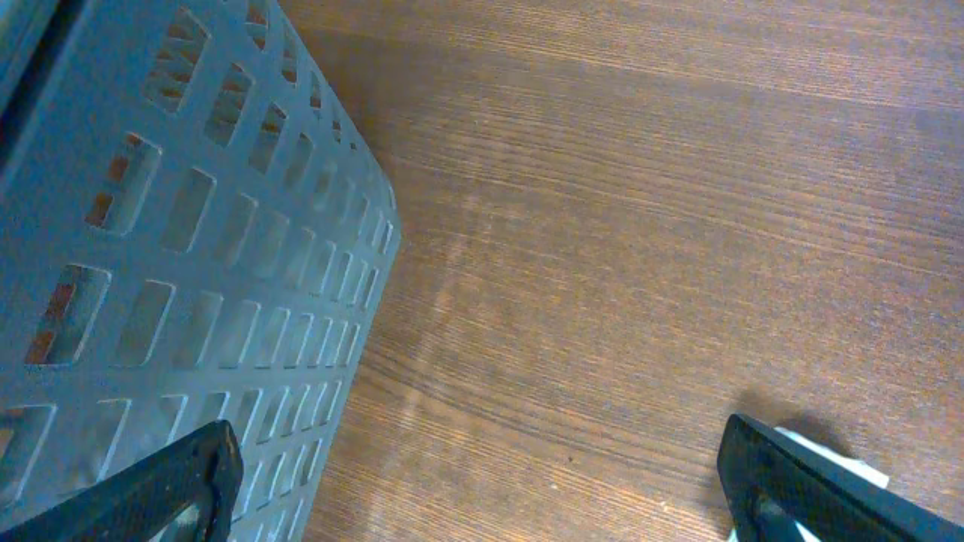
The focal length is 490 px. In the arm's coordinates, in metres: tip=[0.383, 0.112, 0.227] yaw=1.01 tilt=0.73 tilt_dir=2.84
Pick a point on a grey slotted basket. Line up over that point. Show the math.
Grey slotted basket: pixel (199, 217)
Where the gripper would land: (562, 410)
Error right in the image ≈ -0.100 m
Error up in the image ≈ 0.063 m
Image right, in the arm's axes = (cos(yaw), sin(yaw)) = (cos(1.01), sin(1.01)) = (0.532, 0.847)
Image up, in the arm's axes = (-sin(yaw), cos(yaw)) = (-0.847, 0.532)
Move = error right · image right + error up · image up = -0.100 · (0.532, 0.847) + 0.063 · (-0.847, 0.532) = (-0.107, -0.051) m
New position = tip + move = (0.383, 0.112) + (-0.107, -0.051) = (0.276, 0.061) m
Distance to move = √((-0.107)² + (-0.051)²) = 0.119 m
Lined up to begin with (within 0.02 m)? 0.119 ≥ 0.02, so no
